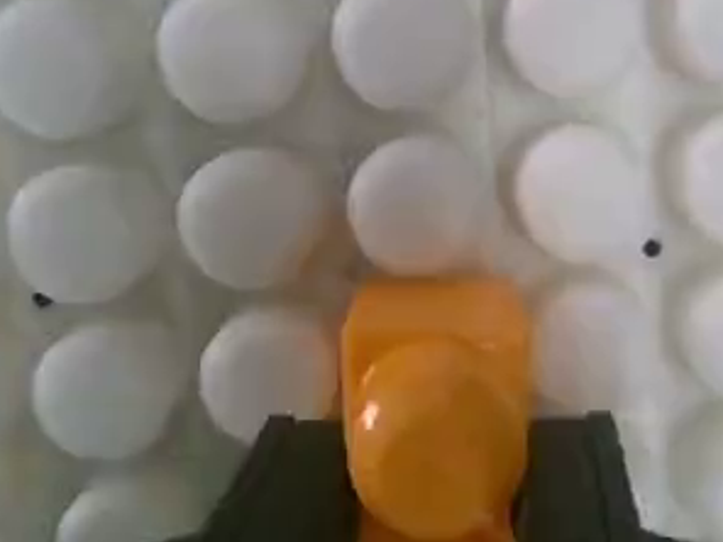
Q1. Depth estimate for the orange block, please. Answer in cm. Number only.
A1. 13.1

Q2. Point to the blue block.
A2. not in this picture

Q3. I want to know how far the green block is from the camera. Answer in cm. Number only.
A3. not in this picture

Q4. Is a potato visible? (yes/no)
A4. no

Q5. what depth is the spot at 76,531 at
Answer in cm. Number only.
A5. 19.9

